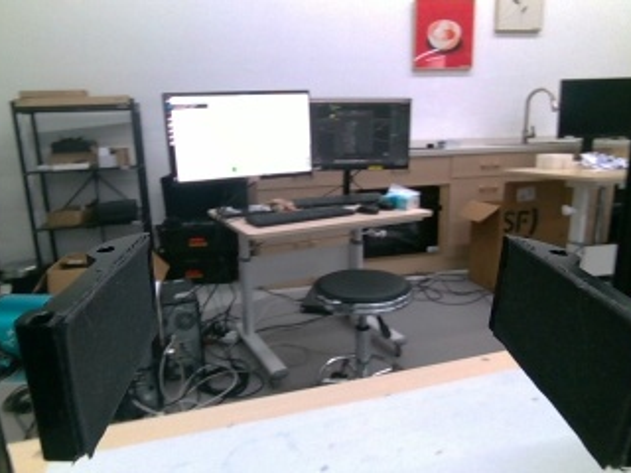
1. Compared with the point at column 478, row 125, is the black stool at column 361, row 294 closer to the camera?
Yes.
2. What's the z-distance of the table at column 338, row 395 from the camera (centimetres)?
Around 55.6 cm.
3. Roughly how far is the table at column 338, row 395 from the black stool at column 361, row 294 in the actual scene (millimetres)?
Around 765 mm.
